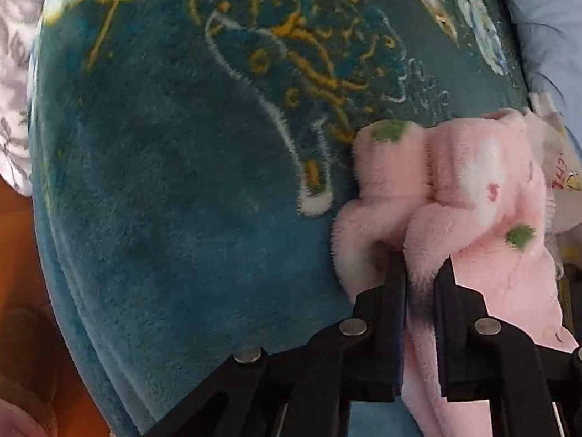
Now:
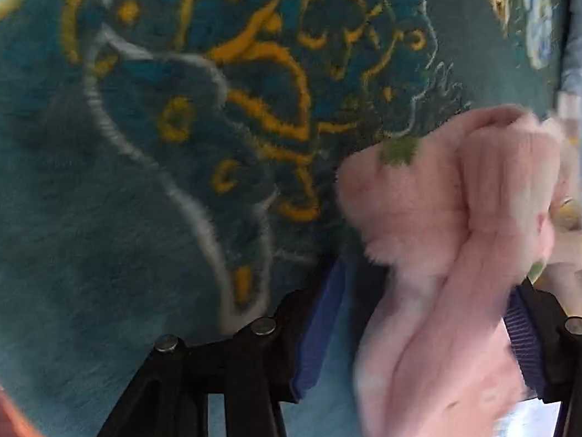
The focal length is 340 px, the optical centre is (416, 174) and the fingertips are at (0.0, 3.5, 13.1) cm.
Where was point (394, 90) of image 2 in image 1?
[384, 71]
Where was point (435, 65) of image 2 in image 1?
[408, 59]
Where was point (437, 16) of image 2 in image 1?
[398, 28]
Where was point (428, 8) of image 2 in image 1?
[389, 22]
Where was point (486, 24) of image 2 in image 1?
[438, 38]
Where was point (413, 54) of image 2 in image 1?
[389, 50]
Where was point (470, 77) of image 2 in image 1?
[440, 76]
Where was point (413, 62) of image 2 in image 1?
[391, 55]
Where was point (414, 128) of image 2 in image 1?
[407, 98]
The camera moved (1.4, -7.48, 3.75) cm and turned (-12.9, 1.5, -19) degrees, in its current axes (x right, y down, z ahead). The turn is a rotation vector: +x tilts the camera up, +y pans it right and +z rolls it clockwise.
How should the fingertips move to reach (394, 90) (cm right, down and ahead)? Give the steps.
In image 1: (384, 71)
Lens distortion: small
Without the rotation = (384, 71) rotated by (12.9, -1.5, 19) degrees = (424, -26)
Disparity in y = -26 - 90 = -116 px
Pixels from centre = -26 - 174 = -200 px
Depth = (focal length * move down - pixels from centre * move ahead) / disparity = (340 * (-7.48) - (-200) * 3.75) / (-116) = (-2543.2 - (-750)) / (-116) = -1793.2 / (-116) = 15.5 cm
Right of the camera = (x - centre x) * depth / focal length = (394 - 416) * 15.5 / 340 = -1.0 cm
Down from the camera = (y - centre y) * depth / focal length = (90 - 174) * 15.5 / 340 = -3.8 cm
From the fingertips = (right, down, depth) - fingertips = (-1.0, -3.8, 15.5) - (0.0, 3.5, 13.1) = (-1.0, -7.3, 2.4) cm
Would closing now pinch that exact spot? no
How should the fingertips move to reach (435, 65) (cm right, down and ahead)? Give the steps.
In image 1: (408, 59)
Lens distortion: small
Without the rotation = (408, 59) rotated by (12.9, -1.5, 19) degrees = (453, -31)
Disparity in y = -31 - 65 = -96 px
Pixels from centre = -31 - 174 = -205 px
Depth = (focal length * move down - pixels from centre * move ahead) / disparity = (340 * (-7.48) - (-205) * 3.75) / (-96) = (-2543.2 - (-768.75)) / (-96) = -1774.45 / (-96) = 18.5 cm
Right of the camera: about 1.1 cm
Down from the camera: about -6.1 cm
From the fingertips = (right, down, depth) - fingertips = (1.1, -6.1, 18.5) - (0.0, 3.5, 13.1) = (1.1, -9.6, 5.4) cm
Would closing now pinch that exact spot? no
